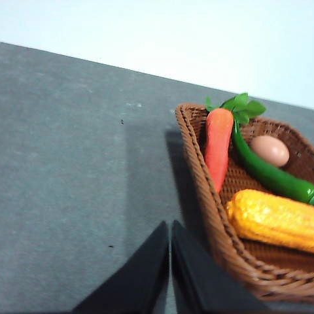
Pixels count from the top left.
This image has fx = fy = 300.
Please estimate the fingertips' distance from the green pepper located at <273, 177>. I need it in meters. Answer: 0.283
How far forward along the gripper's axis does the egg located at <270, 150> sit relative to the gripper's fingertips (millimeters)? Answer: 292
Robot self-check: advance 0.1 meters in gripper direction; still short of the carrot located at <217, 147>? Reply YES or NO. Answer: YES
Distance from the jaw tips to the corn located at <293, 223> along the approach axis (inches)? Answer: 5.3
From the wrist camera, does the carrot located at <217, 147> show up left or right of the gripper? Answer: right
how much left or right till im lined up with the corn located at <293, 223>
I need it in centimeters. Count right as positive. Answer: 11.3
